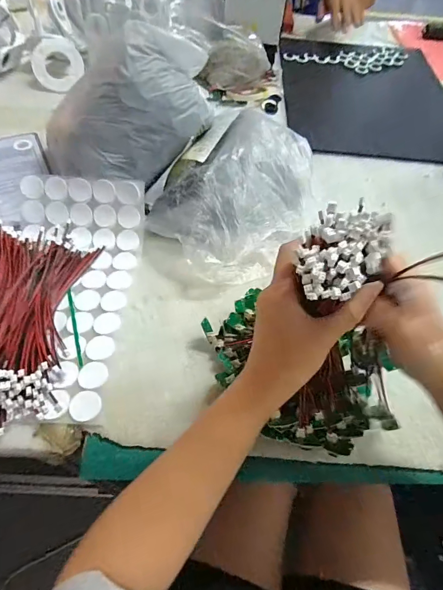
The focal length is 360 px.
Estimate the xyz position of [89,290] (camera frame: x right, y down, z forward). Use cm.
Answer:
(-15.9, -0.5, 42.9)

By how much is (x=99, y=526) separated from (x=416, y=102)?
906 millimetres

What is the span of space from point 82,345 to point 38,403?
0.069 meters

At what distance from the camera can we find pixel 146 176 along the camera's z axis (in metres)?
0.479

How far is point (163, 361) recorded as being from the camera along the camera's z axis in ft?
1.259

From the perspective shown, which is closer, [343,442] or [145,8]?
[343,442]

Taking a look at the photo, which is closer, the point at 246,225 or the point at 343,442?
the point at 343,442

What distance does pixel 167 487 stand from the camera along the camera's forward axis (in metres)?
0.293

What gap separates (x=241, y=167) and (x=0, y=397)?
37.1cm

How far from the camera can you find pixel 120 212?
0.463 m

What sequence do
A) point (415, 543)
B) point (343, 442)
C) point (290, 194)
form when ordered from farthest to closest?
1. point (415, 543)
2. point (290, 194)
3. point (343, 442)

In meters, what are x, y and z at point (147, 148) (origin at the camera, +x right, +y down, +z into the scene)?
(-0.096, -0.190, 0.464)

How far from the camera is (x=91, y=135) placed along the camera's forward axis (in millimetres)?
454

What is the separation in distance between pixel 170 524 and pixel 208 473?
4.8 cm

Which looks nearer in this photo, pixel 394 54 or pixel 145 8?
pixel 145 8

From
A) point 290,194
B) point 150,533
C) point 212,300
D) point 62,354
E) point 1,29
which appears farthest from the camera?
point 1,29

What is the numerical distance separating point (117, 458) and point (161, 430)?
0.047 metres

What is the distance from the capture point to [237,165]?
0.460 metres

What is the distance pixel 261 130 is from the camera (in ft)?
1.615

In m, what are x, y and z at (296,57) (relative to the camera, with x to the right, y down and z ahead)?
(0.170, -0.539, 0.810)

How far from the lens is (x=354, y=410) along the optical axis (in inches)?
13.81

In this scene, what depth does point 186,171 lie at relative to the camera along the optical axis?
481 mm

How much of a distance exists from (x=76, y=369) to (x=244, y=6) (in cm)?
75.7
